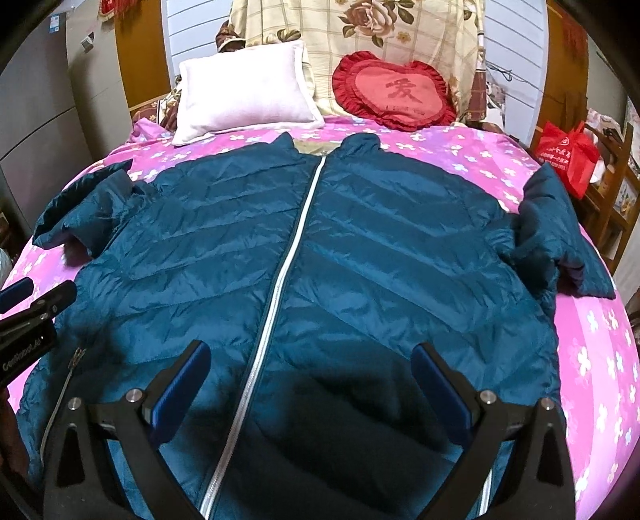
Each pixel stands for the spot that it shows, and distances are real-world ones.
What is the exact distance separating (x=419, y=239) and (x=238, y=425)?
233 mm

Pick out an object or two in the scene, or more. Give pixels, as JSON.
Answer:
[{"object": "red bag", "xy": [568, 156]}]

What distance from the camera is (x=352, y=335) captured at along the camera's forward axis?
0.161 m

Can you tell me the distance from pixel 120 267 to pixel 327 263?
0.229 m

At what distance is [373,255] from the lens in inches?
8.69

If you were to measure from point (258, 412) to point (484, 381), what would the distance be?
6.25 inches

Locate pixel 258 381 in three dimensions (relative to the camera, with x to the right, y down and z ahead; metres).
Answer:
(-0.033, 0.072, 0.149)

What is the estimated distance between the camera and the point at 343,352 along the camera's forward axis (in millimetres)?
153

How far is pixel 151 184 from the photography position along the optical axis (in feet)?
1.078

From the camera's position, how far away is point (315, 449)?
112mm

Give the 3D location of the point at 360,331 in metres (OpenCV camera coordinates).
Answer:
(0.036, 0.040, 0.164)

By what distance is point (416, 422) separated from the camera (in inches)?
4.63

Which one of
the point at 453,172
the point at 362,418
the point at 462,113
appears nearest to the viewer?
the point at 362,418

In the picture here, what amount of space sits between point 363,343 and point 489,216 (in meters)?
0.256

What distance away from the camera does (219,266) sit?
215 millimetres

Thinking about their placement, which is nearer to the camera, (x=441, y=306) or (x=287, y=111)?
(x=441, y=306)

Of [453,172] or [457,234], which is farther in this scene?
[453,172]

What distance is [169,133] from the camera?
0.625 meters
